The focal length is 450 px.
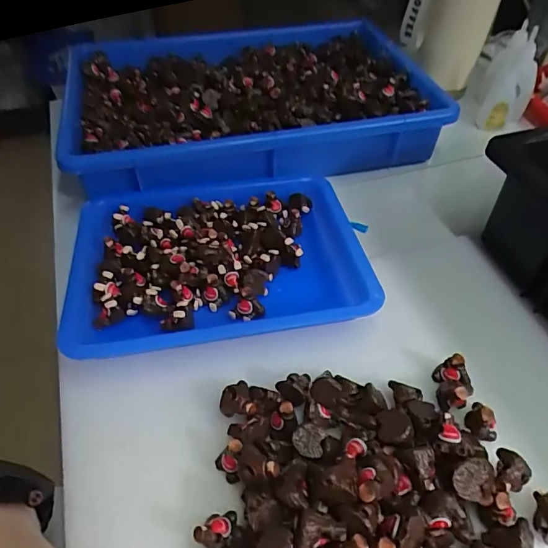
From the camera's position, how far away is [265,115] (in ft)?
1.422

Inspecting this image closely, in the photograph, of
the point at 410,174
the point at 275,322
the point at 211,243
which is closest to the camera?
the point at 275,322

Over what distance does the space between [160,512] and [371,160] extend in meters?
0.355

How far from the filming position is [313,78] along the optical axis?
0.529 meters

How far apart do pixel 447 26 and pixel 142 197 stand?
40.4 centimetres

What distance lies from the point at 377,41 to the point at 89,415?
0.515 meters

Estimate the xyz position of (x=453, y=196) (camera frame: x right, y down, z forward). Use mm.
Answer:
(203, -88, 507)

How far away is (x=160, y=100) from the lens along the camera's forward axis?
1.415 feet

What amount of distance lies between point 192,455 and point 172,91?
13.88 inches

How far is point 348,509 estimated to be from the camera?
0.212 meters

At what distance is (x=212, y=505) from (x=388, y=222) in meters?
0.370

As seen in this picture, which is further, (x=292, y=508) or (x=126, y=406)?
(x=126, y=406)

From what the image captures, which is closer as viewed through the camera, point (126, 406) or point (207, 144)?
point (126, 406)

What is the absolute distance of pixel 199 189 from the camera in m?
0.391

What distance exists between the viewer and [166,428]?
0.905 feet

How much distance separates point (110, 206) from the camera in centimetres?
38.1

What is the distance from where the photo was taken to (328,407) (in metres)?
0.276

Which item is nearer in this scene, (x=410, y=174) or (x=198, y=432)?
(x=198, y=432)

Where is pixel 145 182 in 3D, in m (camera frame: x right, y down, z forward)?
(-0.109, -0.078, 0.381)

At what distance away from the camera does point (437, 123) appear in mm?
425

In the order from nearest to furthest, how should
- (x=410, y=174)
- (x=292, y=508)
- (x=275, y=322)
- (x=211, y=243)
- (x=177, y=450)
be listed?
(x=292, y=508)
(x=177, y=450)
(x=275, y=322)
(x=211, y=243)
(x=410, y=174)

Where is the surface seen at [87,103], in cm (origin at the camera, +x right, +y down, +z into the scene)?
(-17.8, -16.3, 42.7)

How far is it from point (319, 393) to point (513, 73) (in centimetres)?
42.8
